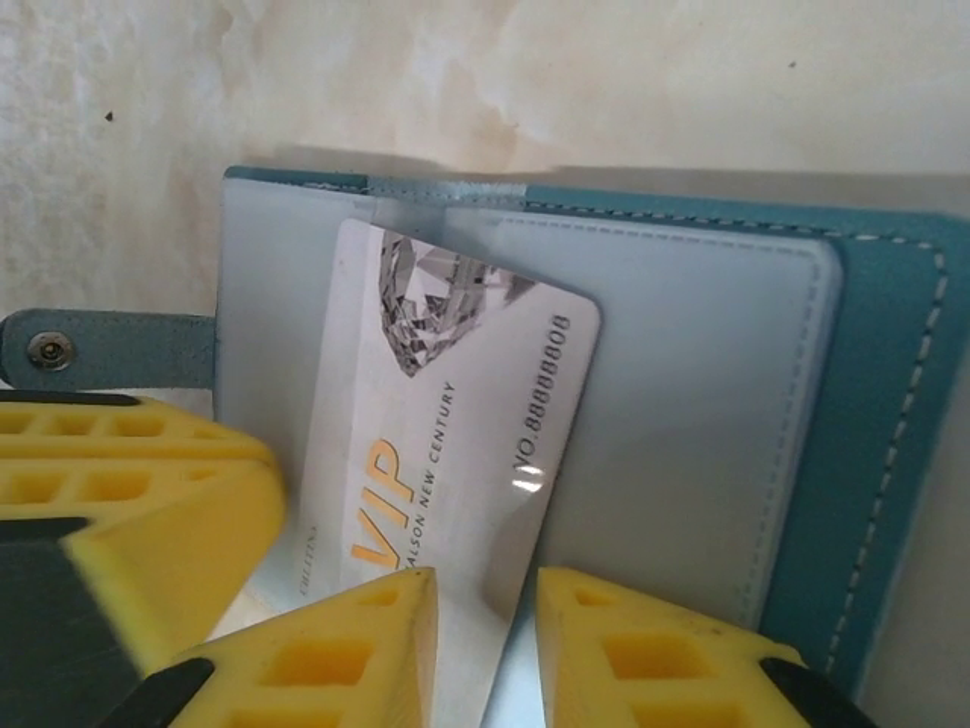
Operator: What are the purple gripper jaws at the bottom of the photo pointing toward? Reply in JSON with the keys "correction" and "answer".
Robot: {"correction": "The gripper jaws are yellow, not purple.", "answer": "They point toward the card and the open holder."}
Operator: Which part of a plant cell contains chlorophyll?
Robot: Chlorophyll is found in the chloroplasts.
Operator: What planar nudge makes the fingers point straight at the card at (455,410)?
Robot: Left by 6 millimeters, then up by 23 millimeters
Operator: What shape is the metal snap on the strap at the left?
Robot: The metal snap is round.
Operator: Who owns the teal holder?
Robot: Can't tell from the photo.
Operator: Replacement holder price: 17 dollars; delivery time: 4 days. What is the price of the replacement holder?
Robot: 17 dollars
